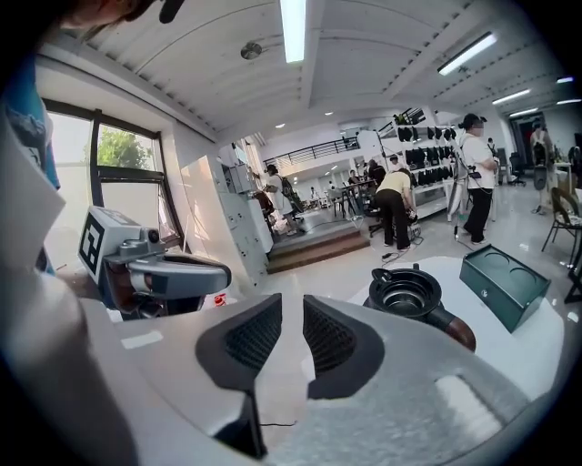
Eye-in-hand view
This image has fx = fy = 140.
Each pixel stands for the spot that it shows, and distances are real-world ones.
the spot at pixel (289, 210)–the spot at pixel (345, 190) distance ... 1.44 m
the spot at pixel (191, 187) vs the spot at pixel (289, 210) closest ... The spot at pixel (191, 187)
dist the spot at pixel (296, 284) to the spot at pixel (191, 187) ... 1.72 m
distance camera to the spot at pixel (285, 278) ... 1.91 m
